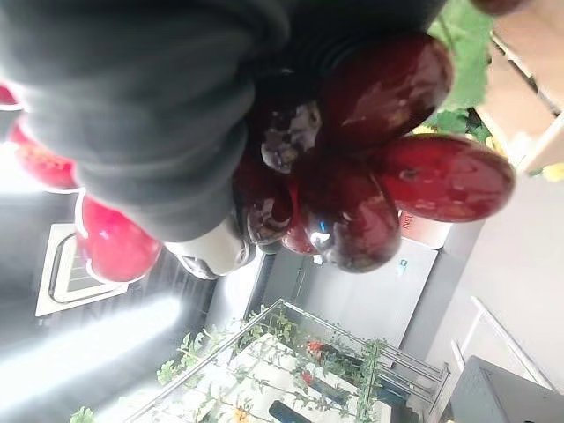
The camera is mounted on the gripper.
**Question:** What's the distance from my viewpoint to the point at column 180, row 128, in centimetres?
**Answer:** The camera is 6 centimetres from the point at column 180, row 128.

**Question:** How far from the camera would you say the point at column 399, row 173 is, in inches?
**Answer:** 4 inches.

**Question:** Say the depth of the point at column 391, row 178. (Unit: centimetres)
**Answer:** Looks like 10 centimetres.

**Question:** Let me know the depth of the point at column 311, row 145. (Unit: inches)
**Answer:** 4 inches, roughly.

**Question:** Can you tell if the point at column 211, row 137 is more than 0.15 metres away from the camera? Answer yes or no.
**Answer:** No.

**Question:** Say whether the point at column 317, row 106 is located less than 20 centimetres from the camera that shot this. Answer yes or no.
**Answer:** Yes.

